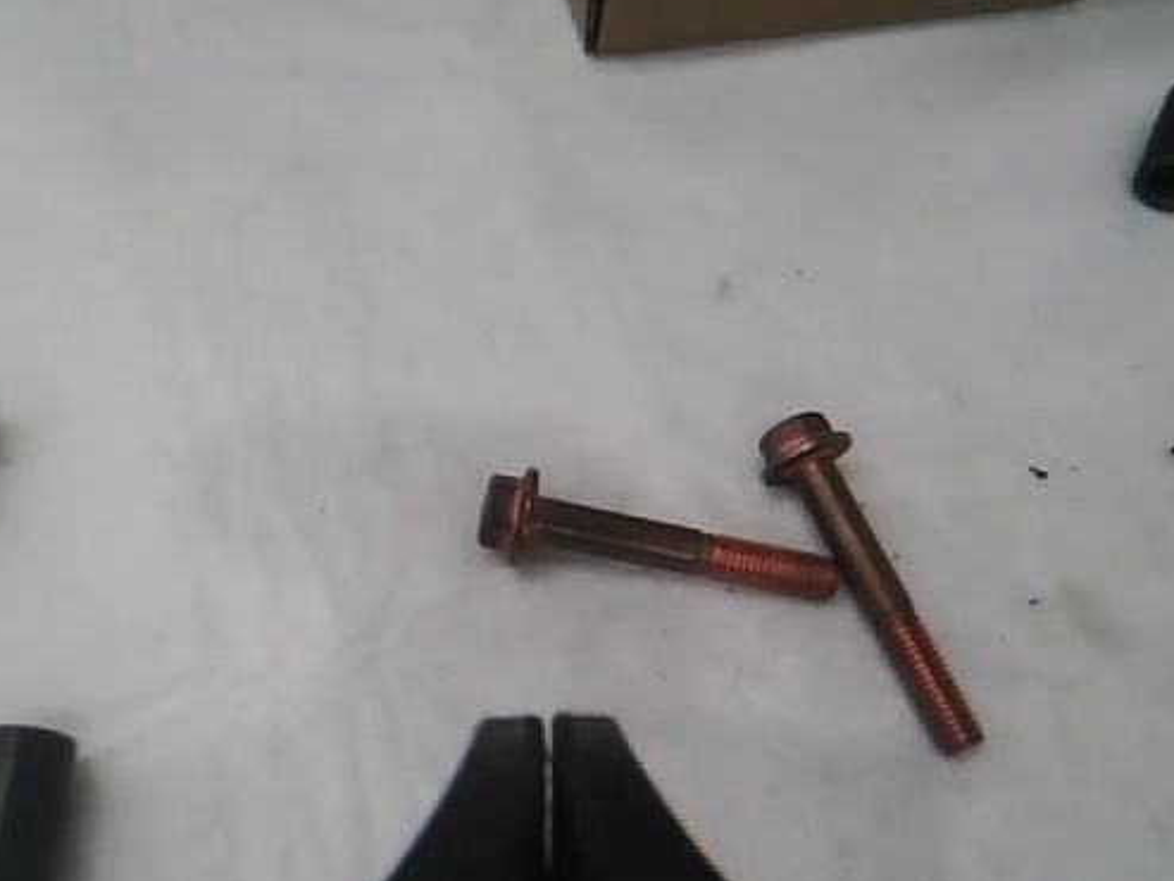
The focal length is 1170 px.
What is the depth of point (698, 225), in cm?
29.2
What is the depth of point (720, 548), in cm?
24.1
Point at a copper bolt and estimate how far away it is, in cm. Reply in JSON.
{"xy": [515, 515], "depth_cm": 23.2}
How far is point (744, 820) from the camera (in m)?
0.226
